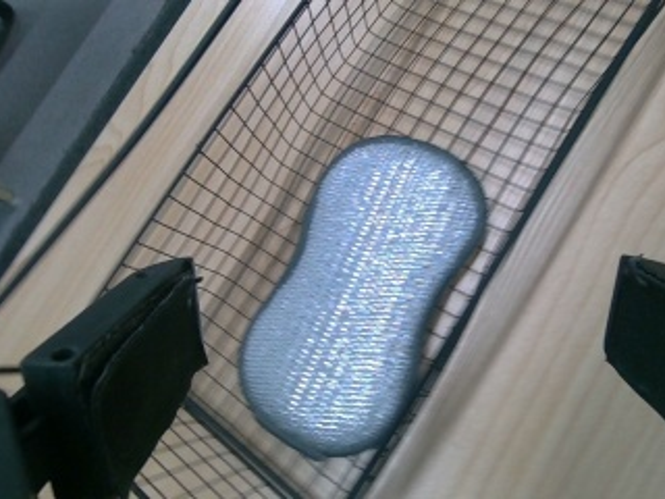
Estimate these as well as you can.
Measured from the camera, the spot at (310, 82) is three hundred six millimetres away.
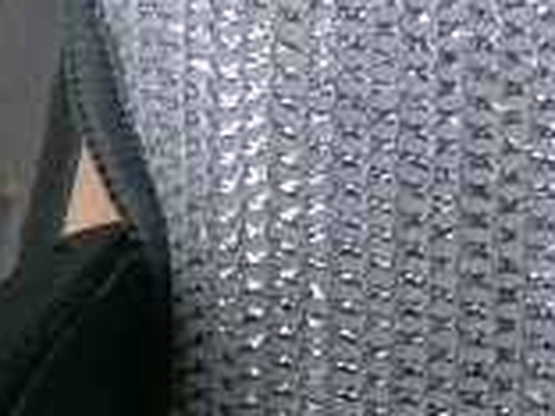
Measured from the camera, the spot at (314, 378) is eighty millimetres away.
